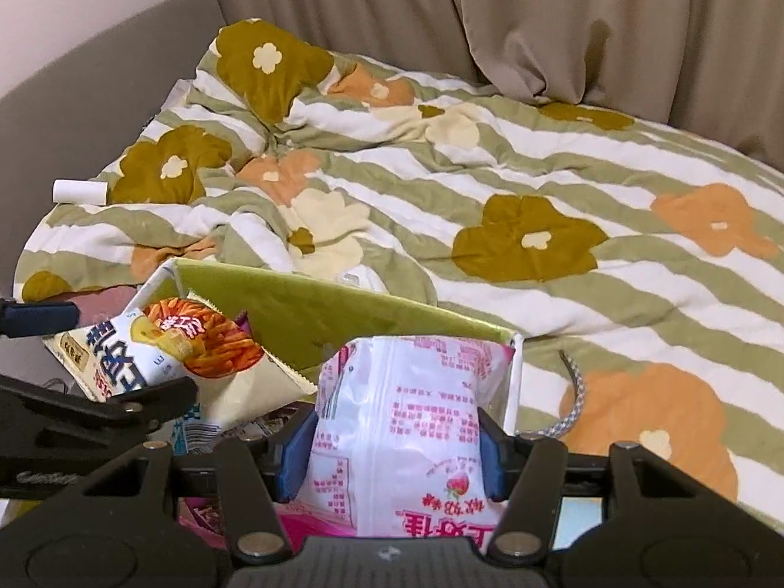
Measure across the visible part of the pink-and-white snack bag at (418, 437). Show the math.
Physical span ~ 4.6 cm
Edge pixels: (315, 431), (480, 442)
Apparent span = sqrt((480 - 315)**2 + (442 - 431)**2) = 165 px
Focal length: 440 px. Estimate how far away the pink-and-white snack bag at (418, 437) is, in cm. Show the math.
Distance from the camera = focal length * physical span / apparent span = 440 * 4.6 / 165 = 12.3 cm
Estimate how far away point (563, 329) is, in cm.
56.3
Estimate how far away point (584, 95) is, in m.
0.979
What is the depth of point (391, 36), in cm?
110.9
